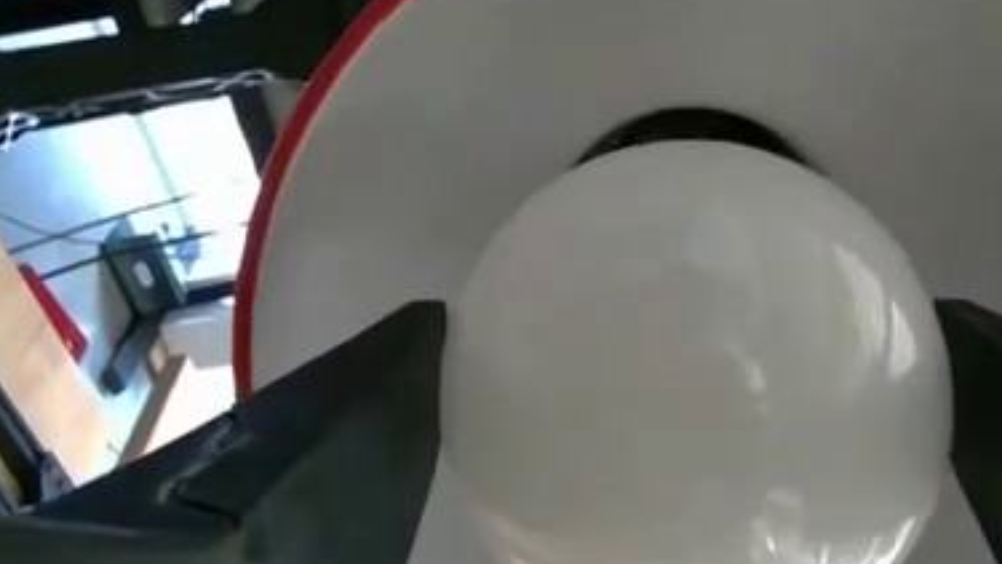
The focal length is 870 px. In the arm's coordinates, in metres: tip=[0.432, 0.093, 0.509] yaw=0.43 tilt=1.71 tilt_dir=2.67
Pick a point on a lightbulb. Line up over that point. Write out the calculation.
Lightbulb: at (690, 391)
Where the gripper would land: (695, 333)
Error right in the image ≈ 0.008 m
Error up in the image ≈ -0.020 m
Image right, in the arm's axes = (cos(yaw), sin(yaw)) = (cos(0.43), sin(0.43)) = (0.909, 0.417)
Image up, in the arm's axes = (-sin(yaw), cos(yaw)) = (-0.417, 0.909)
Move = error right * image right + error up * image up = 0.008 * (0.909, 0.417) + (-0.020) * (-0.417, 0.909) = (0.016, -0.015) m
Goal = tip + move = (0.432, 0.093) + (0.016, -0.015) = (0.448, 0.078) m
Length of the move = sqrt(0.016^2 + (-0.015)^2) = 0.022 m
Lined up before moving (within 0.02 m)? 0.022 >= 0.02, so no
